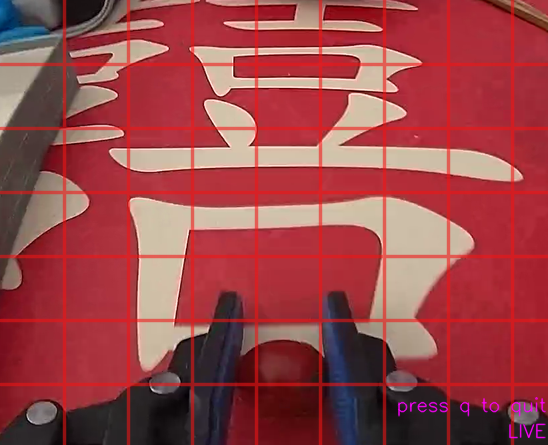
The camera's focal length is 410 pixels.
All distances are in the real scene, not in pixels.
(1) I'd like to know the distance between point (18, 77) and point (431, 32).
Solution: 26.2 centimeters
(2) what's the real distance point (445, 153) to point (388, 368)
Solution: 11.8 centimeters
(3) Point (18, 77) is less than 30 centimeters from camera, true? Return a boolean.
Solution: true
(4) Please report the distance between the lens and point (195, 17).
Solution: 24.9 centimeters
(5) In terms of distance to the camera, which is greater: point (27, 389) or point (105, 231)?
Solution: point (105, 231)
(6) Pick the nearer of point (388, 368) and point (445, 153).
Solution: point (388, 368)
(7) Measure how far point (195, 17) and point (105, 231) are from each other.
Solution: 17.3 centimeters
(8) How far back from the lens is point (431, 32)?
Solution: 23.7 centimeters
